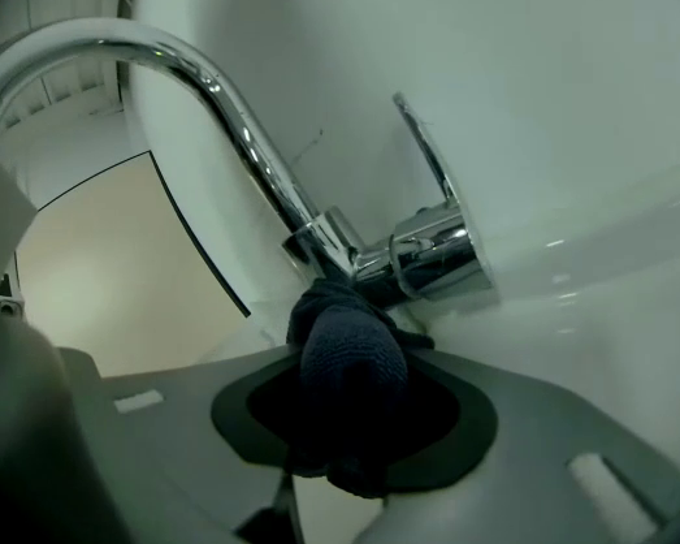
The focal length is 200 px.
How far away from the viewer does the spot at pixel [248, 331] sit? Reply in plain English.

The photo places the spot at pixel [248, 331] at a depth of 0.488 m.

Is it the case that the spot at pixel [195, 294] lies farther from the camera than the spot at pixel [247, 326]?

yes

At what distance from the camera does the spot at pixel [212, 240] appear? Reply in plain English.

Looking through the camera, the spot at pixel [212, 240] is about 0.615 m away.

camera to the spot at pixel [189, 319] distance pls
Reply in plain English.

The camera sees the spot at pixel [189, 319] at a depth of 0.683 m.

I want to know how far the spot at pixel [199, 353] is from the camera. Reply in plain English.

The spot at pixel [199, 353] lies at roughly 0.665 m from the camera.

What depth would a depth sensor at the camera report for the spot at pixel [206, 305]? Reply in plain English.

The spot at pixel [206, 305] appears at a camera distance of 0.729 m.

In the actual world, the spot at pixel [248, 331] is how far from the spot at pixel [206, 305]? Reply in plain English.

The distance separating the spot at pixel [248, 331] and the spot at pixel [206, 305] is roughly 0.391 m.

